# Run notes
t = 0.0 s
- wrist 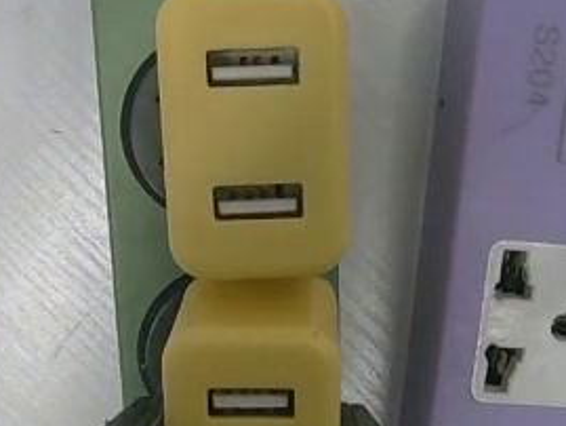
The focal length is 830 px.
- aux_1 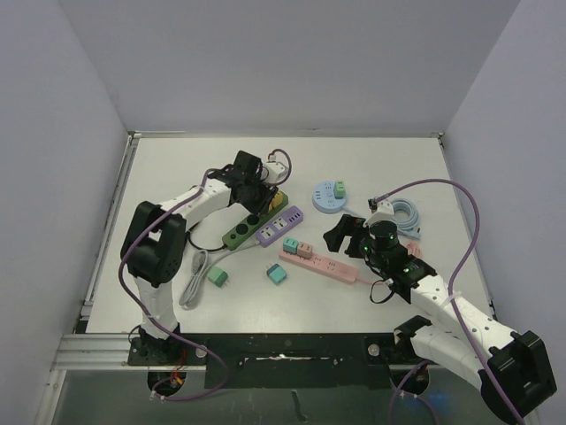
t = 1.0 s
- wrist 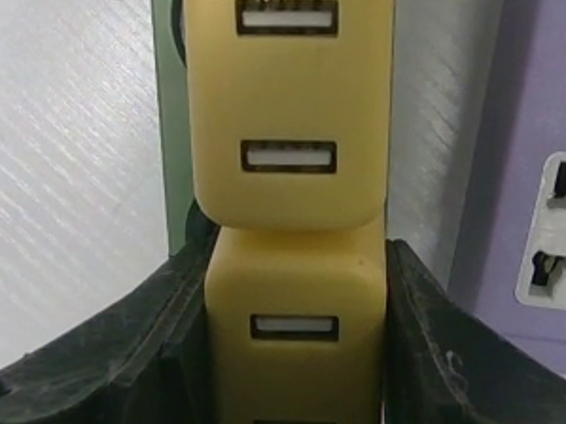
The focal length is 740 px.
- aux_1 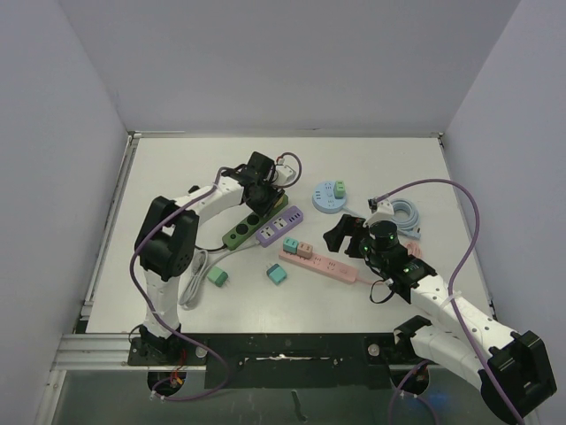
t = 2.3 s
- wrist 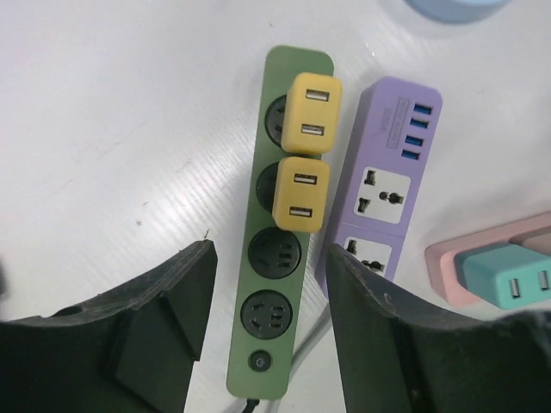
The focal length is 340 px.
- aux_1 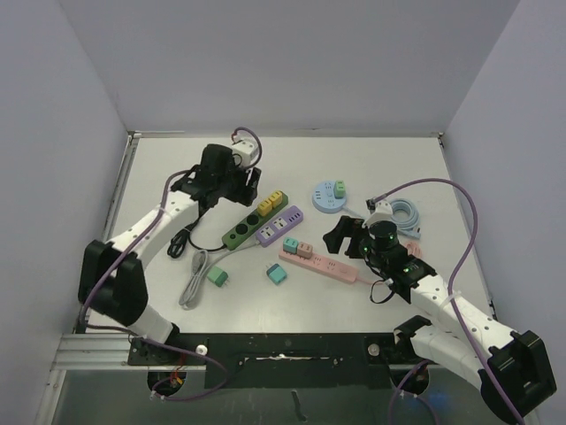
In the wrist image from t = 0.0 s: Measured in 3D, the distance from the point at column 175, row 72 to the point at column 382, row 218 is 8.9 cm.
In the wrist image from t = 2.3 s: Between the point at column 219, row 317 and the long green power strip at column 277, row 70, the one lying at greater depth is the point at column 219, row 317.
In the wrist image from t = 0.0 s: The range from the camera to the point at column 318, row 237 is 11.4 cm.
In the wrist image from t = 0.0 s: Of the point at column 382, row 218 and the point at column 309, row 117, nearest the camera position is the point at column 309, row 117.
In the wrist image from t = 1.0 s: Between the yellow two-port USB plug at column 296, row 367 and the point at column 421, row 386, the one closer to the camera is the point at column 421, row 386.
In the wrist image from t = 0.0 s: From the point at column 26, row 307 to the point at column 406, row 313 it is 8.9 cm.
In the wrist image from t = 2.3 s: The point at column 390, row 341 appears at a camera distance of 6.2 cm.
